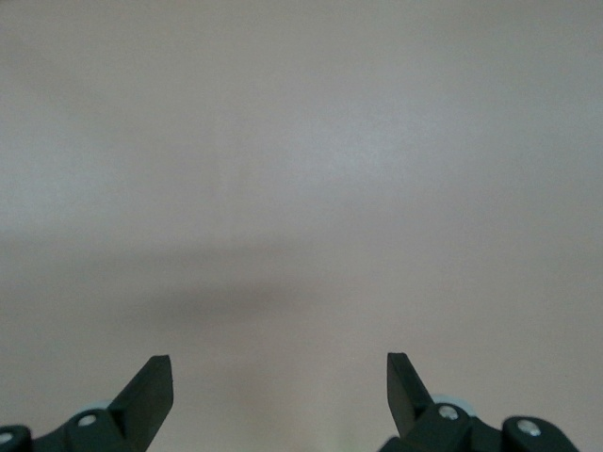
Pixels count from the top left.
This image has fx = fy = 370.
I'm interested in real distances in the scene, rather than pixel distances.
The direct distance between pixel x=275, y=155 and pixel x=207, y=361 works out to 40.4 cm.
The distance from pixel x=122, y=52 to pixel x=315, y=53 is 33.5 cm.
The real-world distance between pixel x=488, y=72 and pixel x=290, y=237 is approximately 44.9 cm.
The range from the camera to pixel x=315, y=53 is 62.4 cm.
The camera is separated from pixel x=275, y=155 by 64.4 cm.
